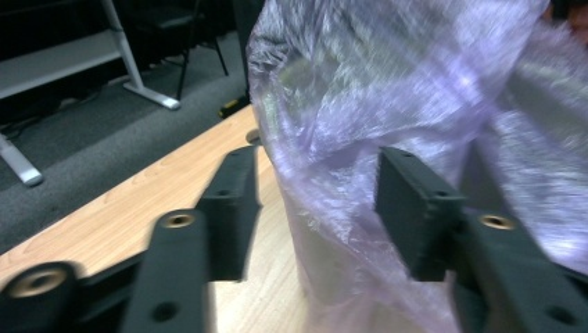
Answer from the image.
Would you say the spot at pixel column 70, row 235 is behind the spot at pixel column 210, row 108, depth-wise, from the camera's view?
no

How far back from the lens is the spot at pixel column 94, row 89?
approximately 1940mm

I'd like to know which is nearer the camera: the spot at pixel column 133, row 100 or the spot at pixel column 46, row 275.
the spot at pixel column 46, row 275

